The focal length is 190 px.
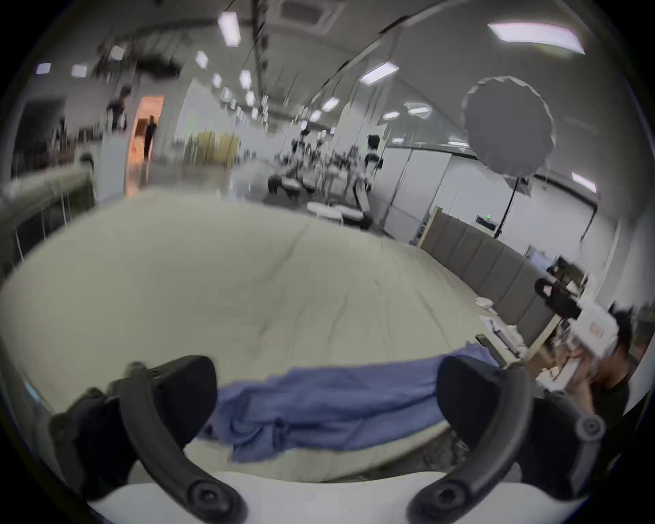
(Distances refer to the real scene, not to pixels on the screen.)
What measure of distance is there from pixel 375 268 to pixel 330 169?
12.505ft

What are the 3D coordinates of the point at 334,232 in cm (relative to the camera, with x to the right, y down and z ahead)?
(3.5, -15.7, 101.0)

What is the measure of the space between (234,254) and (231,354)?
0.315 m

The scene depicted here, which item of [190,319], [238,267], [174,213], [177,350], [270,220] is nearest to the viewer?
[177,350]

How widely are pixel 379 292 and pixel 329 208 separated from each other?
1219 millimetres

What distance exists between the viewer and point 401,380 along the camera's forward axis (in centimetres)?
29.2

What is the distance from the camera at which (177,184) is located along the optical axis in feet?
8.921

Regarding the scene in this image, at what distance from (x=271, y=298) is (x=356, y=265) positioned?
0.387 m

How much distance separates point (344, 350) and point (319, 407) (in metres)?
0.132

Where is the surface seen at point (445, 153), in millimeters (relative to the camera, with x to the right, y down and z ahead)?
(1838, -1707, 2369)

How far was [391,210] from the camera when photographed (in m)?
3.500

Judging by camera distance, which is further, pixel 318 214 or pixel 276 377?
pixel 318 214

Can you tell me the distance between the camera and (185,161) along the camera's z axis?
200.07 inches

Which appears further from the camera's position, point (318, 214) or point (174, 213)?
point (318, 214)

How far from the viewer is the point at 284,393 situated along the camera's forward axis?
22.0 centimetres

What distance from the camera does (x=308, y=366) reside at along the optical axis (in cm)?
27.9

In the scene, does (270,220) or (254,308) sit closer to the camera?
(254,308)

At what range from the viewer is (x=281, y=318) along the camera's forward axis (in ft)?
1.169

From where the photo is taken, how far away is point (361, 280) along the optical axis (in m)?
0.615

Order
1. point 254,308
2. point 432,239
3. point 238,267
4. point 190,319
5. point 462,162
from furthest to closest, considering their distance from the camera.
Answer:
point 462,162
point 432,239
point 238,267
point 254,308
point 190,319

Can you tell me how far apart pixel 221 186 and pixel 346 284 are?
3.865 meters

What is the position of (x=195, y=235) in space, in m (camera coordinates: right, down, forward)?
(-0.411, -0.085, 0.509)

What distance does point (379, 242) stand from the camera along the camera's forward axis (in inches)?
45.38
